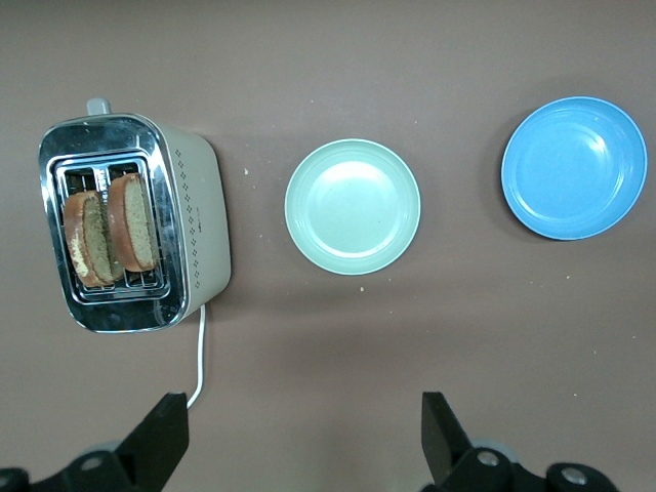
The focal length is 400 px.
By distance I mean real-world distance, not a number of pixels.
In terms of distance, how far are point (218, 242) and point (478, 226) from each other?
0.383 m

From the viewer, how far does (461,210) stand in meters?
0.596

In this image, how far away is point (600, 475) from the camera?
3.77 inches

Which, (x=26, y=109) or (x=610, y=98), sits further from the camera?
(x=26, y=109)

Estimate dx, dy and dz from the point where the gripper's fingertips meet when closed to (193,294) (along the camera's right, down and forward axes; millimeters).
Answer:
(-154, -9, 309)

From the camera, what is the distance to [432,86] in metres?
0.573

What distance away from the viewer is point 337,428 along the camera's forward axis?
66.5 cm

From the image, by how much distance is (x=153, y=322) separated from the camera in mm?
460

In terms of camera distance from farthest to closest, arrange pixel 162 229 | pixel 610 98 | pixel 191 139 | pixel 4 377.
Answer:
pixel 4 377, pixel 610 98, pixel 191 139, pixel 162 229

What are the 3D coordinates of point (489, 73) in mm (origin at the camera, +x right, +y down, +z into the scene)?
(226, -253, 564)

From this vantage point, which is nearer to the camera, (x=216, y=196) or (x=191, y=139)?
(x=191, y=139)

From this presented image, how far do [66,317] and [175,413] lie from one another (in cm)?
66.3

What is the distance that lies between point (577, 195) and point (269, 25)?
51.3cm

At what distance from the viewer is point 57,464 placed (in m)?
0.713

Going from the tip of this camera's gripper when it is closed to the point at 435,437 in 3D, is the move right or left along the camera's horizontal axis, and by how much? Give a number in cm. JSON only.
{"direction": "right", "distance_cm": 4.5}

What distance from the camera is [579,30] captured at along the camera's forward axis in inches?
21.54

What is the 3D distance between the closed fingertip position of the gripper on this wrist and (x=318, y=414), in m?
0.542

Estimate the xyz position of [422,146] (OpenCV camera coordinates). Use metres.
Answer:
(0.135, -0.154, 0.586)

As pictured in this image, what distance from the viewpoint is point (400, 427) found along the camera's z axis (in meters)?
0.657

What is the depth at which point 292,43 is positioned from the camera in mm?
577

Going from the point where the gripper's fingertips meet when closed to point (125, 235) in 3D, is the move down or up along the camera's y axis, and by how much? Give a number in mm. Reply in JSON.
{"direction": "up", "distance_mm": 78}

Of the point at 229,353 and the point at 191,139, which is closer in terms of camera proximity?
the point at 191,139

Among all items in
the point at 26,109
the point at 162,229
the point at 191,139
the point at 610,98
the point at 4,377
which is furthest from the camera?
the point at 4,377

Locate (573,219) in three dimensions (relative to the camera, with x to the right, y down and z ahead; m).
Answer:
(0.352, -0.045, 0.573)

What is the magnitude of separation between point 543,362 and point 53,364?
0.820 m

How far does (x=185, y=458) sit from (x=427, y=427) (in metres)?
0.690

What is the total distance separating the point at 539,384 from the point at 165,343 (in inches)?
24.16
